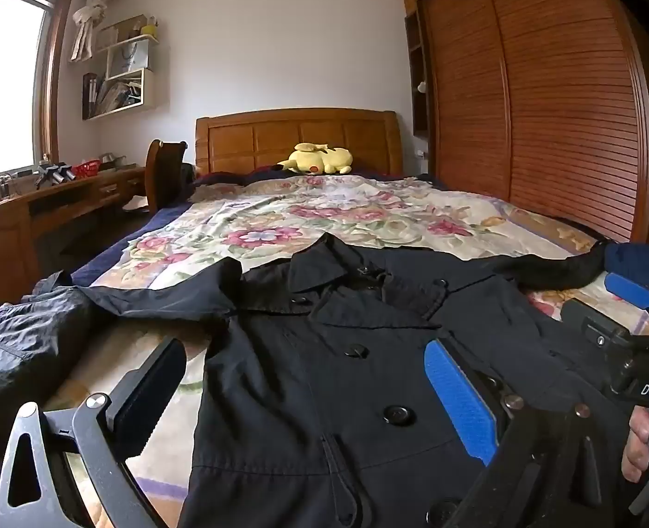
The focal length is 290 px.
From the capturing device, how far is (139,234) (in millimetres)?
790

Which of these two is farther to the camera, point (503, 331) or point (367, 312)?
point (367, 312)

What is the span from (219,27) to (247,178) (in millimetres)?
1253

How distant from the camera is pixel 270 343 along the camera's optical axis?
0.300 metres

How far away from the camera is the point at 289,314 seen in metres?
0.361

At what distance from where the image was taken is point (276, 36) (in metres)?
1.543

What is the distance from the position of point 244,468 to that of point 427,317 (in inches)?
11.47

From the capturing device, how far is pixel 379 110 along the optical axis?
6.140 feet

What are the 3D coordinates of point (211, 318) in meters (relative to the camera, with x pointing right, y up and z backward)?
(-0.129, -0.063, -0.305)

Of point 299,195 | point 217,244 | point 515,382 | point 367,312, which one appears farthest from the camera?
point 299,195

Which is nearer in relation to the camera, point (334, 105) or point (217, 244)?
point (217, 244)

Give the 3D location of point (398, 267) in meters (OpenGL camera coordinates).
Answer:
(0.129, -0.007, -0.485)

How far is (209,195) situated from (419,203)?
1.025m

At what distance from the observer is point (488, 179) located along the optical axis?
46.55 inches

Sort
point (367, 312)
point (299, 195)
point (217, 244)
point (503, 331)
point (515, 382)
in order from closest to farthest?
1. point (515, 382)
2. point (503, 331)
3. point (367, 312)
4. point (217, 244)
5. point (299, 195)

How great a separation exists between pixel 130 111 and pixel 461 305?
7.272ft

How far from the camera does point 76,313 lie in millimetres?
257

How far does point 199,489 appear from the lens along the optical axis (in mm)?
119

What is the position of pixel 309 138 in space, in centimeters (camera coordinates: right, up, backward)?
(-8.8, 83.6, -178.3)

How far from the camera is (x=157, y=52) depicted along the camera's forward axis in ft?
4.580

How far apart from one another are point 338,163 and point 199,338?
1.506m

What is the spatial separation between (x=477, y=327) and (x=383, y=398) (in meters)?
0.173

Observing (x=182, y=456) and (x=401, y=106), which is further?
(x=401, y=106)
